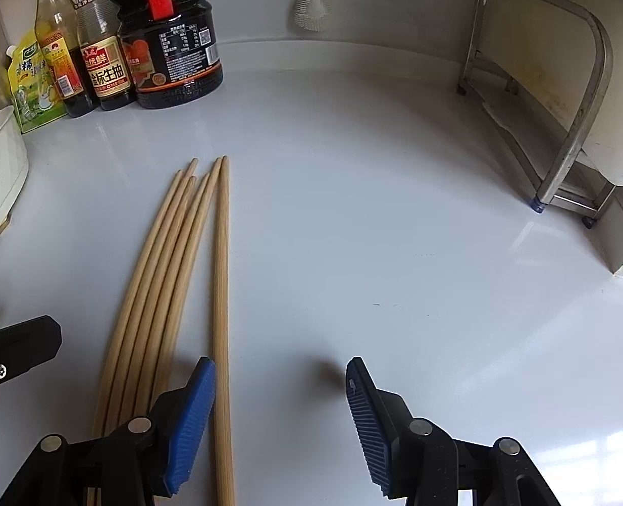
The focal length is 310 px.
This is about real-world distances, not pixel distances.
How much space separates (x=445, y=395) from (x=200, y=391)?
102 millimetres

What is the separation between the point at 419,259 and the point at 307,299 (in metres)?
0.066

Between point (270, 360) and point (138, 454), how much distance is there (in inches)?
3.00

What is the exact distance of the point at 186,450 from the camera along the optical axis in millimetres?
68

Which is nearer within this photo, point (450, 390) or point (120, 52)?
point (450, 390)

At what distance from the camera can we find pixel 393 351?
0.429 ft

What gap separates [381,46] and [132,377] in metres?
0.394

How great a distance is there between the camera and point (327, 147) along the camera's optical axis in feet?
0.731

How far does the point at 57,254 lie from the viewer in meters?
0.162

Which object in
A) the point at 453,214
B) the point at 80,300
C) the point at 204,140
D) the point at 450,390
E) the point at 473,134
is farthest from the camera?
the point at 473,134

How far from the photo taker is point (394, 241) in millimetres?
169

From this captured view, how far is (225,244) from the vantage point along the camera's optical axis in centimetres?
16.3

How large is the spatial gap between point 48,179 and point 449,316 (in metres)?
0.352

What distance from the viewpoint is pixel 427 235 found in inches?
6.83

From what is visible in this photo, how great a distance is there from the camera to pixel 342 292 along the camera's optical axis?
0.149m

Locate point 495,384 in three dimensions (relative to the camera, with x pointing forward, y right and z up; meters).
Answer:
(0.121, 0.091, -0.059)

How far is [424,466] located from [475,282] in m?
0.121

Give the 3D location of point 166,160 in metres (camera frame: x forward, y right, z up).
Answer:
(0.217, -0.110, 0.076)

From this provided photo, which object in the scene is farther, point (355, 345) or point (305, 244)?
point (305, 244)

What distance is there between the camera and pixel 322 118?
0.823 feet

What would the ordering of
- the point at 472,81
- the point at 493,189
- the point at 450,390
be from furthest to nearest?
1. the point at 472,81
2. the point at 493,189
3. the point at 450,390

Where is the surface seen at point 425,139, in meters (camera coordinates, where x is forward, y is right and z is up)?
(0.239, 0.097, 0.098)

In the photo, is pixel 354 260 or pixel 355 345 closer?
pixel 355 345
